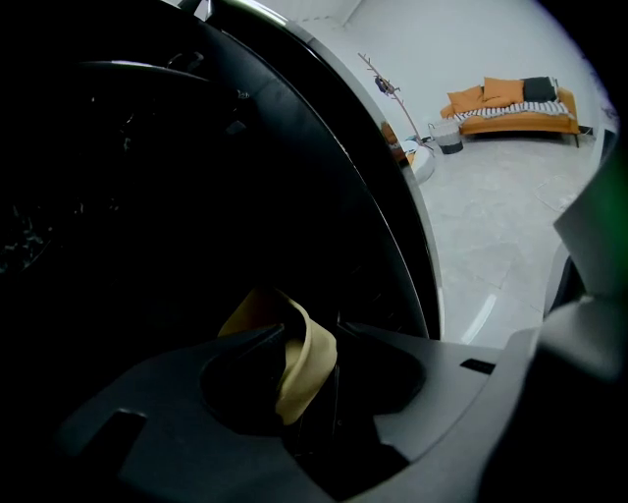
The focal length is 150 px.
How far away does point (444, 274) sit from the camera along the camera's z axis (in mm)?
676

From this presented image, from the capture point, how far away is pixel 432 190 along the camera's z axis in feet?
3.842

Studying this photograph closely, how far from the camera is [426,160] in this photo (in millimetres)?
1283

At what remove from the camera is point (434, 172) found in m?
1.310

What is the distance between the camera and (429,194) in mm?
1169

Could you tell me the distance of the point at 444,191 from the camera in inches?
41.49

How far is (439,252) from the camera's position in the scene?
782 mm

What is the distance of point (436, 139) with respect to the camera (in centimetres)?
132.4

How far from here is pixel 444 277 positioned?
0.671 m
